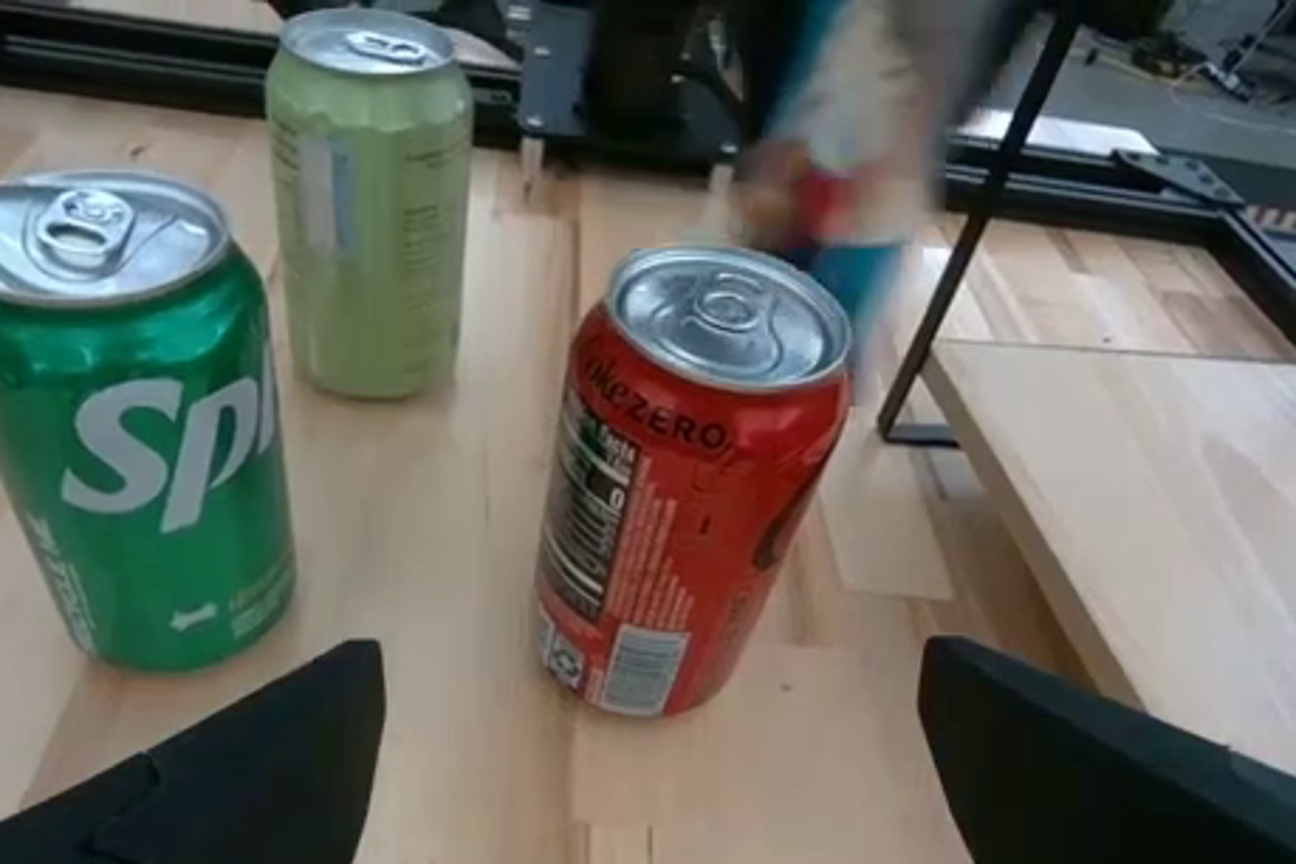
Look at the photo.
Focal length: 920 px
The Sprite can seen at (105, 334) has a depth from the camera of eighteen centimetres.
Width-wise, the red can seen at (707, 365) comes in at six centimetres.
The estimated depth of the red can seen at (707, 365) from the camera is nineteen centimetres.
The distance separating the Sprite can seen at (105, 334) and the red can seen at (707, 365) is roughly twelve centimetres.
The longest measurement of the red can seen at (707, 365) is around twelve centimetres.
